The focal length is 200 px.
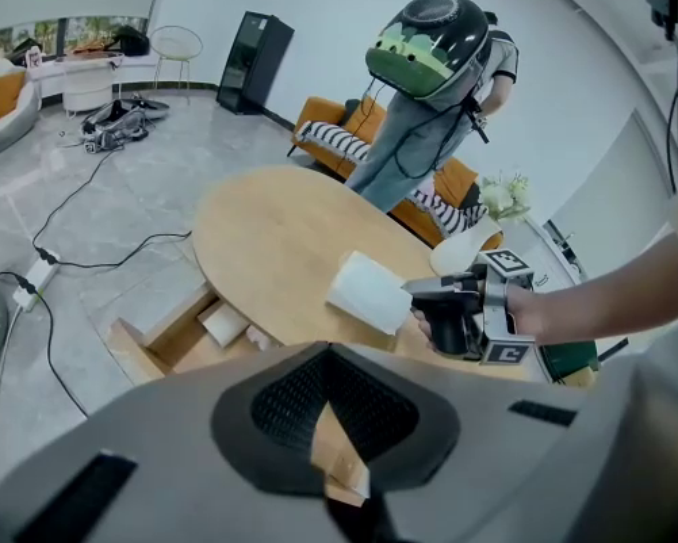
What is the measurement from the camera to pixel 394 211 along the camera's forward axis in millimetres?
1375

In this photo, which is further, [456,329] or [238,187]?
[238,187]

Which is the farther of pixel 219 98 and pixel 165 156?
pixel 219 98

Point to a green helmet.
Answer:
(429, 41)

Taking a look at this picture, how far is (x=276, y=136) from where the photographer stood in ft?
5.348

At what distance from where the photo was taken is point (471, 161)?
146.3cm

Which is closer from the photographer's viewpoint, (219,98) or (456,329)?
(456,329)

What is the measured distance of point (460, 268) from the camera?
0.499 meters

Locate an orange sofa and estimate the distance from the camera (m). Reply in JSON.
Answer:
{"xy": [352, 125], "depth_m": 1.460}

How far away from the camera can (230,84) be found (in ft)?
4.472

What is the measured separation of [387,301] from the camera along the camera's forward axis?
0.952 ft

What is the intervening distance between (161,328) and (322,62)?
233.0 centimetres

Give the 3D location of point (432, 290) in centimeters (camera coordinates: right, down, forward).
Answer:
(13.2, 2.8, 27.9)

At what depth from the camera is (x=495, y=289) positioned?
22.3cm

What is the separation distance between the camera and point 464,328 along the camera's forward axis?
0.822ft

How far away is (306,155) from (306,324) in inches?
71.19

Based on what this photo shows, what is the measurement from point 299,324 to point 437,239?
1322 mm

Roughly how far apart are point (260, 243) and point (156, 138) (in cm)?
140.9

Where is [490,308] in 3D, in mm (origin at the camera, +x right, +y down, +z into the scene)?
(185, 48, 221)
